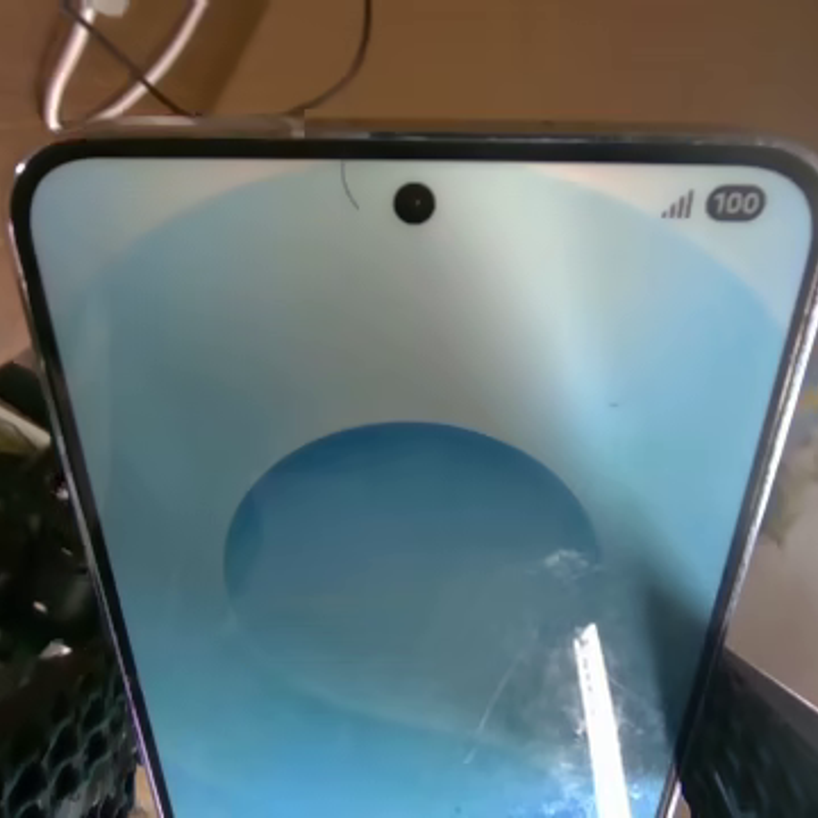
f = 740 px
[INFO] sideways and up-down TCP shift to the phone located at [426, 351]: Right by 2 mm, up by 47 mm
